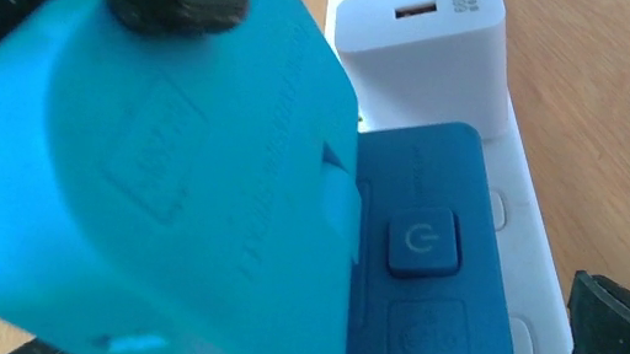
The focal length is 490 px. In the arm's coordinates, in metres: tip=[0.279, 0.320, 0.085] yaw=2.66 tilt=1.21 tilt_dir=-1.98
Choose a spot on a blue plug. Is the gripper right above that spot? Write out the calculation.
Blue plug: at (163, 187)
Spot straight below the gripper: (370, 304)
Error right in the picture ~ -0.008 m
Error up in the picture ~ -0.014 m (as if seen from straight overhead; perspective puts the point's pixel above the landing spot)
Picture right, in the arm's axes = (cos(yaw), sin(yaw)) = (cos(2.66), sin(2.66)) = (-0.886, 0.463)
Picture up, in the arm's axes = (-sin(yaw), cos(yaw)) = (-0.463, -0.886)
Move = error right * picture right + error up * picture up = -0.008 * (-0.886, 0.463) + (-0.014) * (-0.463, -0.886) = (0.014, 0.009) m
Goal = tip + move = (0.279, 0.320) + (0.014, 0.009) = (0.293, 0.329) m
Distance to move = sqrt(0.014**2 + 0.009**2) = 0.017 m
Lined up (within 0.02 m)? 0.017 < 0.02, so yes
